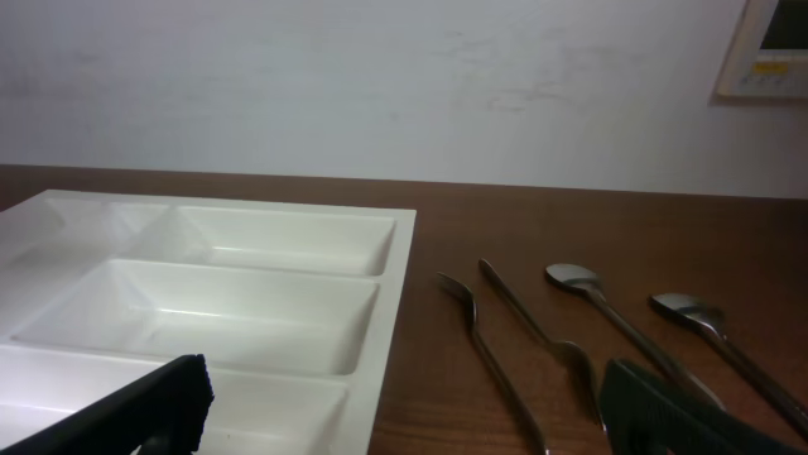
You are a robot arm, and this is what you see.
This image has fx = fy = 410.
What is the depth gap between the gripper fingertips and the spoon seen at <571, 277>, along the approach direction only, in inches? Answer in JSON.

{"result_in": 10.9}

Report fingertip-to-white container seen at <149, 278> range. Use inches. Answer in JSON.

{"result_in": 13.6}

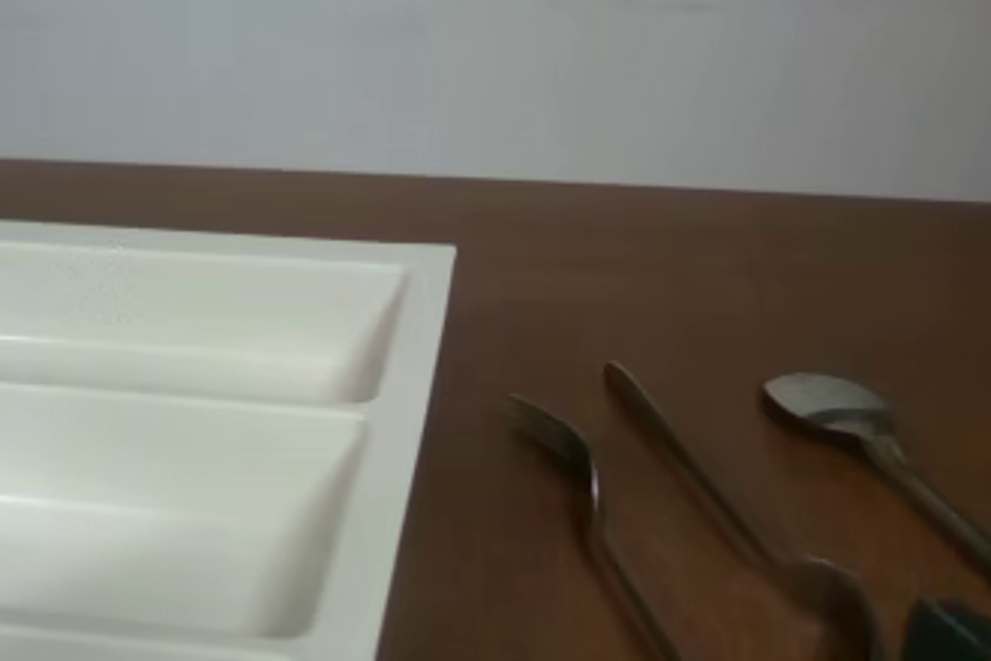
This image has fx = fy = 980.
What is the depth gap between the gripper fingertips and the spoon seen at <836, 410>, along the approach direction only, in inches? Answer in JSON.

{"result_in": 10.8}

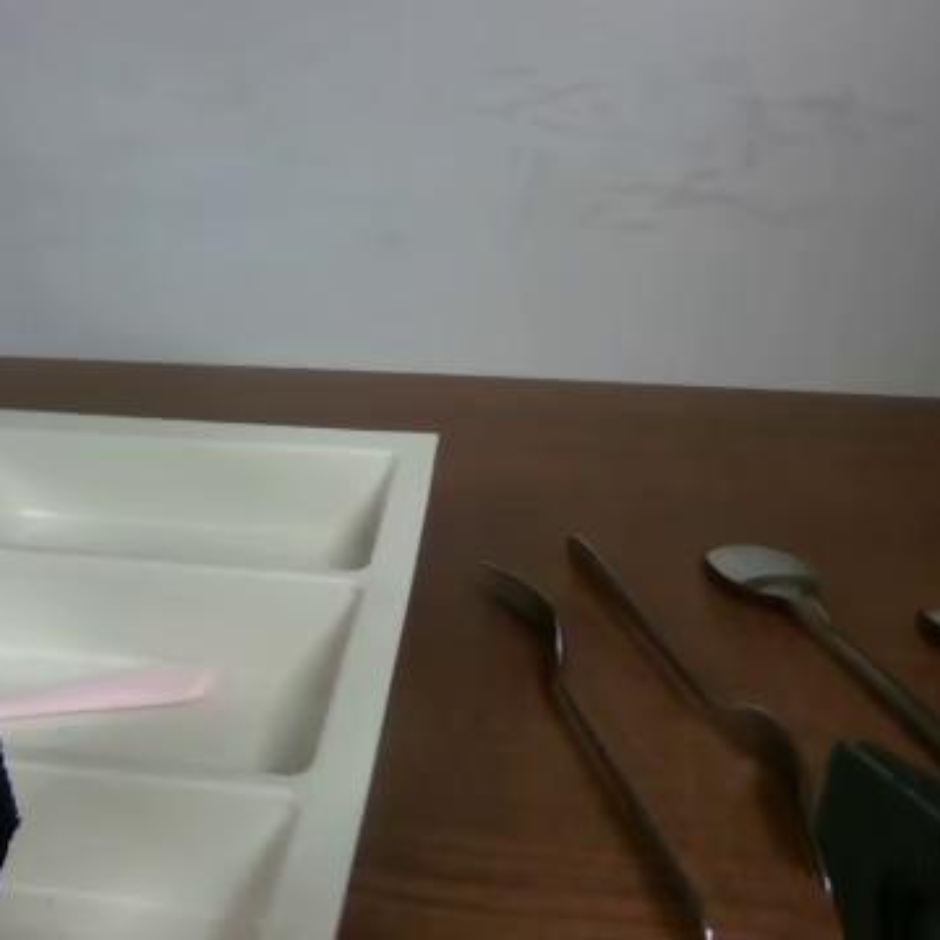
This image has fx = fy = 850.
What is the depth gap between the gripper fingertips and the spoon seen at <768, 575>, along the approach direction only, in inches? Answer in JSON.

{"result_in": 10.8}

